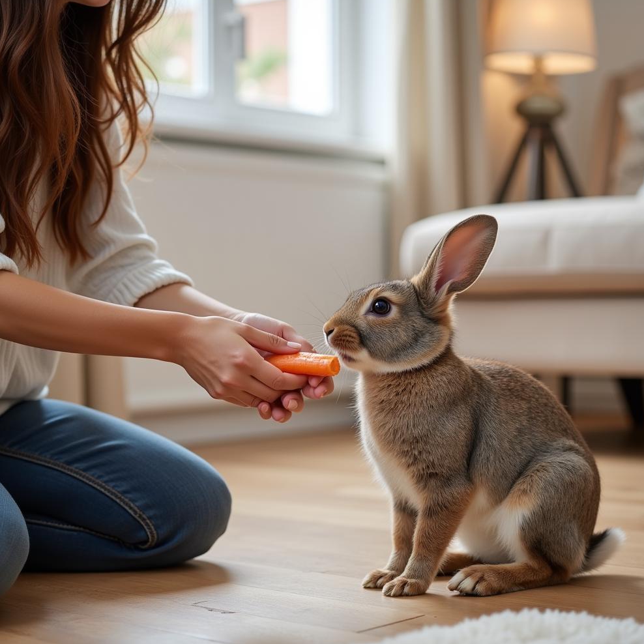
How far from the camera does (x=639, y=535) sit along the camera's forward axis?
5.86 ft

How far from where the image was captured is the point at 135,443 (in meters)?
1.62

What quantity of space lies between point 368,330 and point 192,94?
2122mm

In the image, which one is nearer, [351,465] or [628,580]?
[628,580]

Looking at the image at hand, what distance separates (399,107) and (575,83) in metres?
0.98

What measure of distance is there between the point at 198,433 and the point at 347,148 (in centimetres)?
113

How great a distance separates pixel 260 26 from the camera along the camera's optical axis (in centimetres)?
354

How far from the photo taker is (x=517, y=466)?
1383mm

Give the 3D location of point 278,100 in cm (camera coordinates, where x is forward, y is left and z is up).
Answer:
(365, 15, 79)

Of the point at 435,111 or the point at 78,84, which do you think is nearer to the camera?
the point at 78,84

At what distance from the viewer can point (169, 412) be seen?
3068mm

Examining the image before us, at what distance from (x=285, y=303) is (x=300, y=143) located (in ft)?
1.76

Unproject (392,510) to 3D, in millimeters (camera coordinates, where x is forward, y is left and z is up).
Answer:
(1456, -101, -269)

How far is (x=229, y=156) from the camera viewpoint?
315 centimetres

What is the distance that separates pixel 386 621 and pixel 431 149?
2671mm

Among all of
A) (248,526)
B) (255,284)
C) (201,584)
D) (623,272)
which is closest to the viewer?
(201,584)

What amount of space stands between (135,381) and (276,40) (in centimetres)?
140

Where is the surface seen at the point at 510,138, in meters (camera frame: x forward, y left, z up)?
(4.14, -0.76, 0.74)

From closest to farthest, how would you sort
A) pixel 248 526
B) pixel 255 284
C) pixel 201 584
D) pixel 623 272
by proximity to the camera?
pixel 201 584, pixel 248 526, pixel 623 272, pixel 255 284

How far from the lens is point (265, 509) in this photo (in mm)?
2071

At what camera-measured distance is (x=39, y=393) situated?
1716 mm

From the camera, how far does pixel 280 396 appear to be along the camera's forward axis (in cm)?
137
